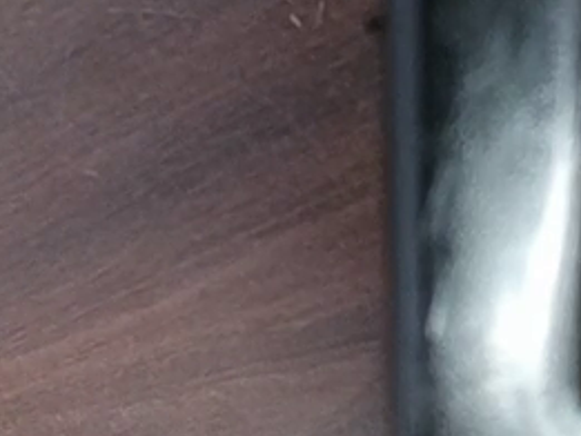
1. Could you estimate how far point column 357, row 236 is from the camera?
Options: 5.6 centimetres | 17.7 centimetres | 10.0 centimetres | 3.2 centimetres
17.7 centimetres
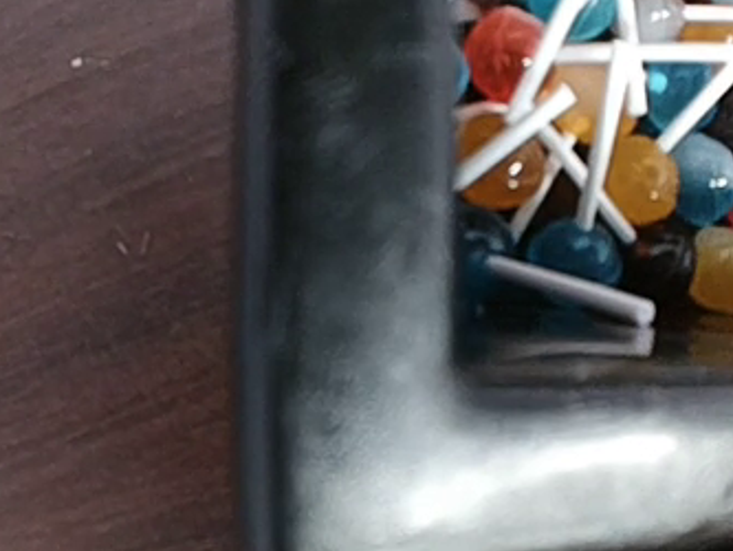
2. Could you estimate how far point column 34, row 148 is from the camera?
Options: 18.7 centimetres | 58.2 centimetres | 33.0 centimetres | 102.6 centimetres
18.7 centimetres
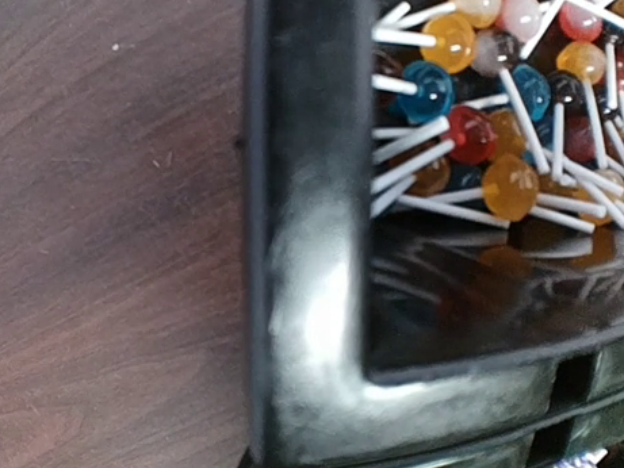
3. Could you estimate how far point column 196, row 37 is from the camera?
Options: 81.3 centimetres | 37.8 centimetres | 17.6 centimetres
17.6 centimetres
